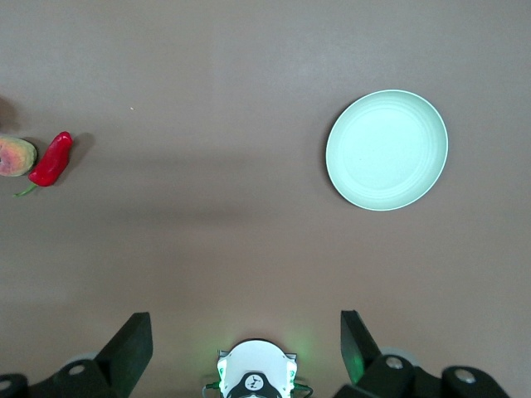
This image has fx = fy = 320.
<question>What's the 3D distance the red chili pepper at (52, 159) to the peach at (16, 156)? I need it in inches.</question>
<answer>Approximately 2.2 inches.</answer>
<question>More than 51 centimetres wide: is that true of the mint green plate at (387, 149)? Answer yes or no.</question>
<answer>No.</answer>
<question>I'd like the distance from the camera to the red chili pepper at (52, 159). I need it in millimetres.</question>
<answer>Approximately 601 millimetres.</answer>
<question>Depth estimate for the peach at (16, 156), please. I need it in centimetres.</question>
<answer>Approximately 58.0 centimetres.</answer>
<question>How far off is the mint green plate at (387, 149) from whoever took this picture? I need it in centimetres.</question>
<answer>Approximately 60.6 centimetres.</answer>
